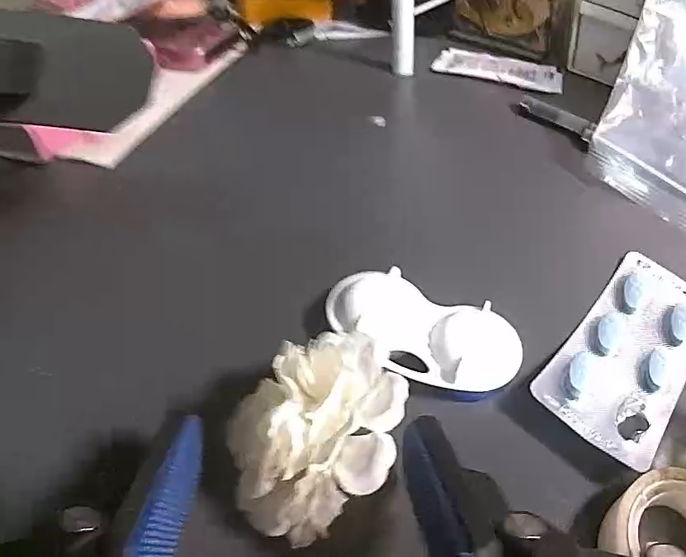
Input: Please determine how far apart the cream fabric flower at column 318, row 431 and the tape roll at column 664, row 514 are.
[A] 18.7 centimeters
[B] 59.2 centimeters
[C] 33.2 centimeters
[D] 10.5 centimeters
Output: D
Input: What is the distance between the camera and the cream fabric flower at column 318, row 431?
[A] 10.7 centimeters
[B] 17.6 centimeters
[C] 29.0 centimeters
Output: A
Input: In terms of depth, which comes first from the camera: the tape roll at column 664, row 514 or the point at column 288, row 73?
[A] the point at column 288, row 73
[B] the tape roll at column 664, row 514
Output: B
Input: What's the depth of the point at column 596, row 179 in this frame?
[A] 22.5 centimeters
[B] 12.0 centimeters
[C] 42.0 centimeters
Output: A
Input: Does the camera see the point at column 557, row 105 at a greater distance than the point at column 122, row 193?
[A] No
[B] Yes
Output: B
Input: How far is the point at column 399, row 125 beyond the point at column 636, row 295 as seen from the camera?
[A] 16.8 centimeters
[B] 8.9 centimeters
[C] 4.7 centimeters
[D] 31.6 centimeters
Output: B
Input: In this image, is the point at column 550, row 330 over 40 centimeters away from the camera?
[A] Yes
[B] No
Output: B
